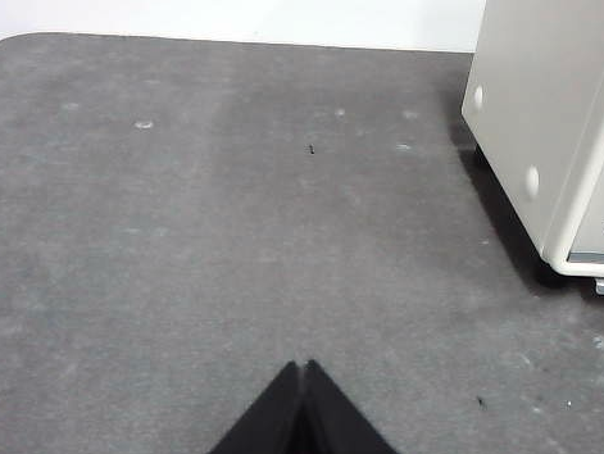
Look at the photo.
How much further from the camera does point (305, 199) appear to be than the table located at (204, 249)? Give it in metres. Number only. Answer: 0.056
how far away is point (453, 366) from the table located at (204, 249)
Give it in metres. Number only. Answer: 0.161
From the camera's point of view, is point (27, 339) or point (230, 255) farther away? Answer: point (230, 255)
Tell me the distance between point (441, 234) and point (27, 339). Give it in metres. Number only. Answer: 0.251
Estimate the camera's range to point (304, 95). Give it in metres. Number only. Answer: 0.574
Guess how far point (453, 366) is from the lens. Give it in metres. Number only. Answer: 0.285
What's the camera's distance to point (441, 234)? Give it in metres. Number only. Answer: 0.382
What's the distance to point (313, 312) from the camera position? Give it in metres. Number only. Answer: 0.313
